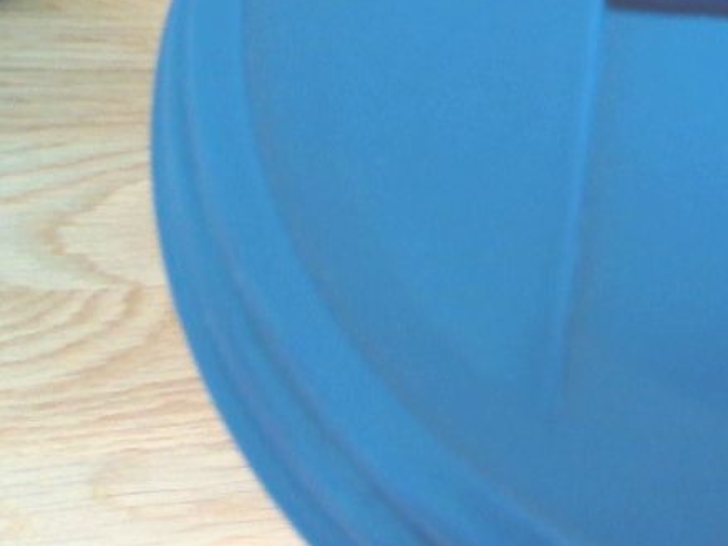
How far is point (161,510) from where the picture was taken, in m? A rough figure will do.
roughly 0.28 m
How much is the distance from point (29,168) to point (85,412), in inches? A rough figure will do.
roughly 3 in
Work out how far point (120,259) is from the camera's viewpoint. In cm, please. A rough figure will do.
roughly 31 cm
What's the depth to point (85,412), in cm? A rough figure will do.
roughly 29 cm
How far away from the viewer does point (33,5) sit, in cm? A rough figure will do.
roughly 34 cm
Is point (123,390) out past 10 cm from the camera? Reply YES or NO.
YES
